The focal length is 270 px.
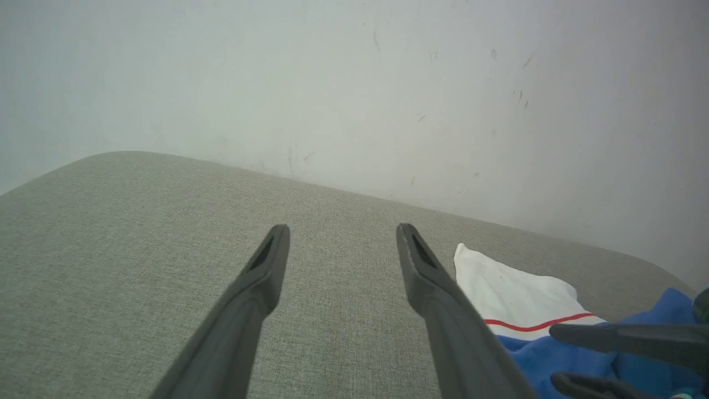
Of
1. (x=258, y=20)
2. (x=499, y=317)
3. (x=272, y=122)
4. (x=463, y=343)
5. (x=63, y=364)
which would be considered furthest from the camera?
(x=272, y=122)

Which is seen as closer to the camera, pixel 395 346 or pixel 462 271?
pixel 395 346

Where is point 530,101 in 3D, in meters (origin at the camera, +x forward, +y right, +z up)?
(0.498, 0.325, 0.167)

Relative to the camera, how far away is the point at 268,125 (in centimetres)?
54.2

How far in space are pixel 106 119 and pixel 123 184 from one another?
346mm

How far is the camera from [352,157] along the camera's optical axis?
0.567m

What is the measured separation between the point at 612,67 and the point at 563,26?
0.405 feet

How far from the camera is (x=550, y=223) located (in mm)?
618

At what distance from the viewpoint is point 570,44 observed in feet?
1.478

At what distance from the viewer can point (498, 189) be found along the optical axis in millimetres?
584

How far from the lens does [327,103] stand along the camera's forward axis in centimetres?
51.7

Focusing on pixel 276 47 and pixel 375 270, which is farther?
pixel 276 47

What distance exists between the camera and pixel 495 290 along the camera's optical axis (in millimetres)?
286

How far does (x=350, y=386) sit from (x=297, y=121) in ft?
1.503

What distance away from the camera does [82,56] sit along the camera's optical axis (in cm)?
48.6

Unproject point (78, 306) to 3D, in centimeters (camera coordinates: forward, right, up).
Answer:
(18.5, -19.6, -8.2)

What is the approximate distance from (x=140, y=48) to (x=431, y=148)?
572 mm

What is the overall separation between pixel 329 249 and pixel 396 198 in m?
0.339

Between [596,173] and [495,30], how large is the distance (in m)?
0.370

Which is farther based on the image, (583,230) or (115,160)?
(583,230)

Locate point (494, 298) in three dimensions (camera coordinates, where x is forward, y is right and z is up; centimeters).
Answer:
(27.2, 14.0, -10.6)

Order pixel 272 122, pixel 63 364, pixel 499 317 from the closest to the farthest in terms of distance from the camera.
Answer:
1. pixel 63 364
2. pixel 499 317
3. pixel 272 122

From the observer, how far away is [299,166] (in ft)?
1.911
